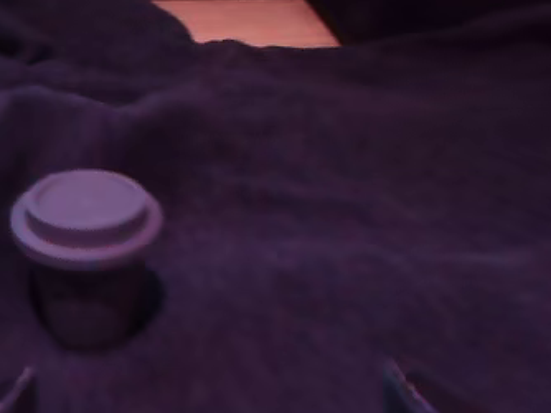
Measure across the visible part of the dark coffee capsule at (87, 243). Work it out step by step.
Physical size ~ 4.5 cm
Endpoints: (87, 170), (87, 347)
Size in pixels = 347 - 170 = 177 px
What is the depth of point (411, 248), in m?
0.226
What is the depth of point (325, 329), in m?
0.197
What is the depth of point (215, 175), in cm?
25.7
